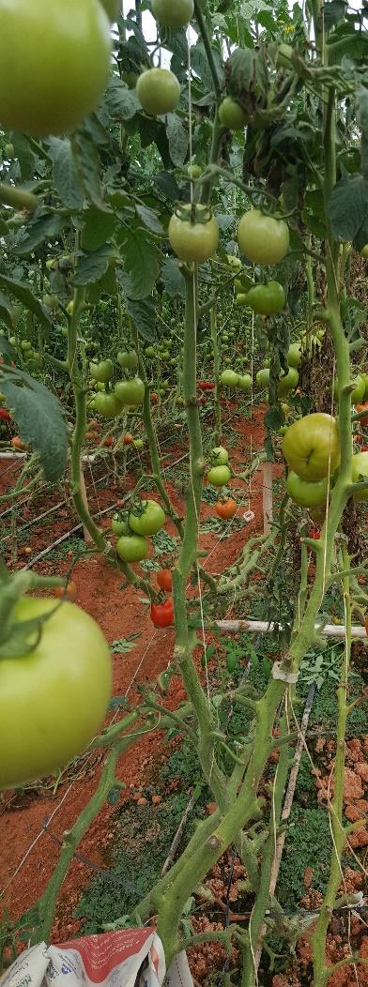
Do you think the green tomato seen at (313,447) or the surface at (345,206) is closer to the camera? The surface at (345,206).
What depth would a depth sensor at the camera report for the surface at (65,681)? 40.9 centimetres.
Need depth of the surface at (45,52) from the camera. 38.0 centimetres.
how far is it the green tomato seen at (313,447) to the surface at (345,206) 21.3 centimetres.
